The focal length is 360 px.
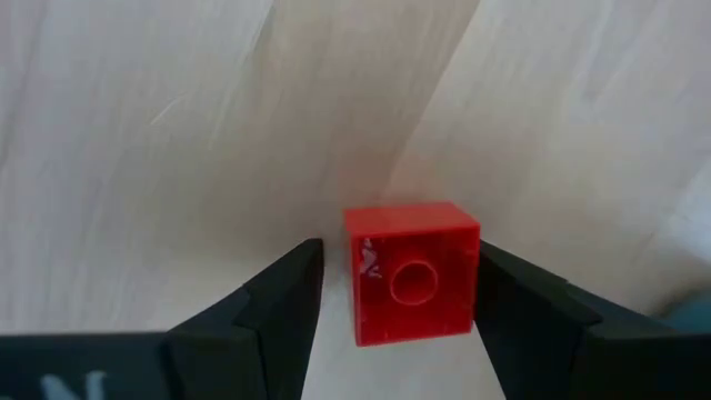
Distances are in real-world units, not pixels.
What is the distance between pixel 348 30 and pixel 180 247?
7.7 centimetres

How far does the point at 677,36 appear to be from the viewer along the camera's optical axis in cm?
10.4

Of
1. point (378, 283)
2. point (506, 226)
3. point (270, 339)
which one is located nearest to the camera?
point (270, 339)

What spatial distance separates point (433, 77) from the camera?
9.9 cm

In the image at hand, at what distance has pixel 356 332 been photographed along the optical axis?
0.306ft

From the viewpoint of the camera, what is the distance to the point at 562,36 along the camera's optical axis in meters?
0.100

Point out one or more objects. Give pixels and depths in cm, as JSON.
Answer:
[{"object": "red block", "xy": [411, 272], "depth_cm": 9.2}]

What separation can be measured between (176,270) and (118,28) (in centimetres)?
6.7

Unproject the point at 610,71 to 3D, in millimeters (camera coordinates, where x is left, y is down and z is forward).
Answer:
(-76, -37, 104)

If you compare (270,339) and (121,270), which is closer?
(270,339)

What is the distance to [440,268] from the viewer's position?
9.1 cm

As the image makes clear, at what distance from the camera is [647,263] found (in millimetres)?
126

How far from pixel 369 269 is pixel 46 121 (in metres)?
0.091

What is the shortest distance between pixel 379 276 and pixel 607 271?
0.296 feet

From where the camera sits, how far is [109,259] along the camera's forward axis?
0.104m

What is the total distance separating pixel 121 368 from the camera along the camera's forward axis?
0.114ft

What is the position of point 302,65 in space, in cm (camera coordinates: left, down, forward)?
(1.3, -3.5, 9.5)

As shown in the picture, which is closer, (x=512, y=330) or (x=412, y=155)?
(x=512, y=330)
